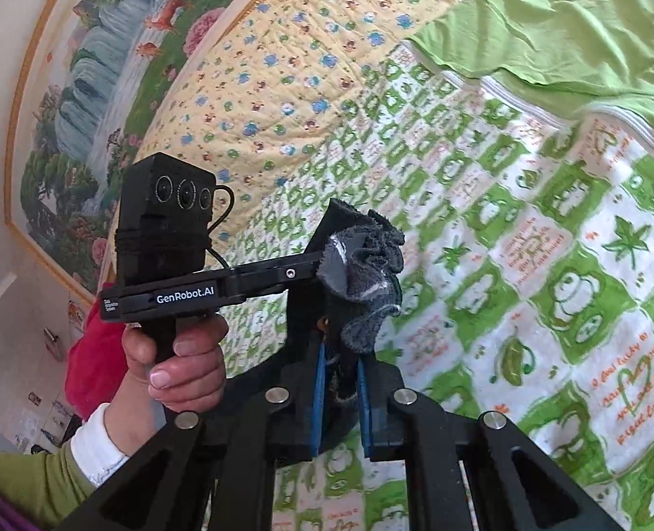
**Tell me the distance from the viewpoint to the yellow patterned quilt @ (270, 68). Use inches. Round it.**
22in.

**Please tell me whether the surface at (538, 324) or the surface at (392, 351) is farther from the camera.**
My answer is the surface at (392, 351).

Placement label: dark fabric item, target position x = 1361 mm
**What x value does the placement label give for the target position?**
The label gives an x value of 1361 mm.

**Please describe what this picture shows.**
A hand holds a black gripper device labelled GenRobot.AI, which is grasping a dark grey piece of fabric above patterned bedding, with a landscape picture visible to the left.

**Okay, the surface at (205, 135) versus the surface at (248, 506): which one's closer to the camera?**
The surface at (248, 506).

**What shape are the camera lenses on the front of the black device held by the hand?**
The lenses are circular.

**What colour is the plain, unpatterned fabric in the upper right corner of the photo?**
Light green.

